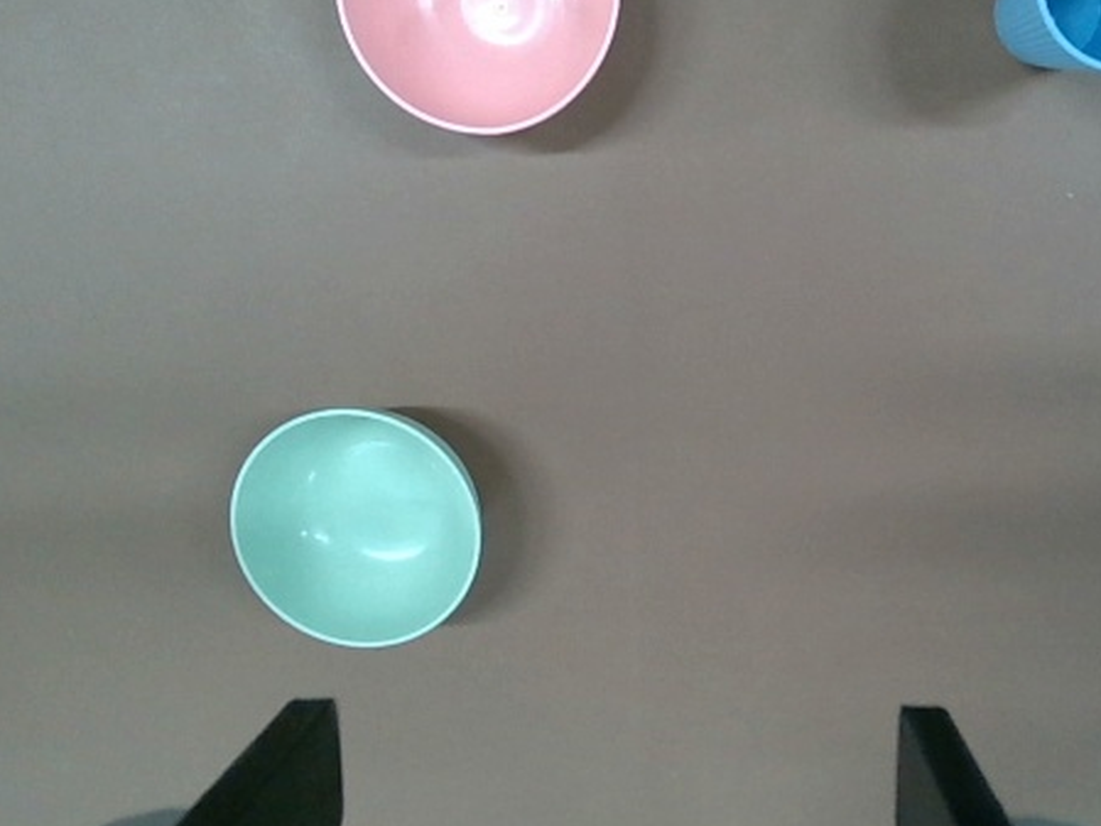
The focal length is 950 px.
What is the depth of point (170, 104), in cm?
51.5
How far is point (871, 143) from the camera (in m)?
0.508
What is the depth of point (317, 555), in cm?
54.6
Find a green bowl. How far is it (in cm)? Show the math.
Pixel: (356, 525)
Edge pixels: (231, 528), (481, 528)
Size in the image = 481 - 231 = 250 px
Real size ≈ 13.4 cm
Depth = focal length * real size / size in the image = 950 * 13.4 / 250 = 50.9 cm
